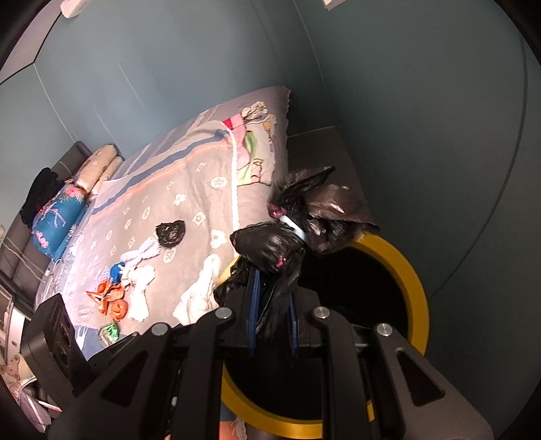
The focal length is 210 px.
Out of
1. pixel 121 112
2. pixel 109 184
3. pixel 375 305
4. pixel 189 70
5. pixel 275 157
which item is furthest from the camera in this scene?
pixel 121 112

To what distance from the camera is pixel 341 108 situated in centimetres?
98.5

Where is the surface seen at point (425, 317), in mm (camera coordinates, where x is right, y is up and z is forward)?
(162, -104, 157)

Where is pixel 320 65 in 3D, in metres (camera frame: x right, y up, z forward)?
(0.338, 1.083, 1.141)

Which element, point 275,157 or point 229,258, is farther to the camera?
point 275,157

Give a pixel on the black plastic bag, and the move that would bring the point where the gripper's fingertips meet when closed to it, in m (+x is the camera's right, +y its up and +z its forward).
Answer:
(281,244), offset (0.004, 0.023, -0.017)

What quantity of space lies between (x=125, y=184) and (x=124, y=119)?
116.7 cm

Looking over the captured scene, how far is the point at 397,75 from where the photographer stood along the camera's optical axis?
0.26 metres

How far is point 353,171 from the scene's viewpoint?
1.12 m

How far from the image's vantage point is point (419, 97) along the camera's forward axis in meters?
0.22

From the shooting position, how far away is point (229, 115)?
109.4 centimetres

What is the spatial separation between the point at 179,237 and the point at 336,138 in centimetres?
132.4

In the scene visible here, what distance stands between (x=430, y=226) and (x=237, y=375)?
0.40 meters

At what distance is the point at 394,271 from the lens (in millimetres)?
213

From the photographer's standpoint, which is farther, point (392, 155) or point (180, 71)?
point (180, 71)

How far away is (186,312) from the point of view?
13.55 inches

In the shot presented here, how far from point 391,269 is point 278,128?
0.78m

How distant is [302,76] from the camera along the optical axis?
1.26m
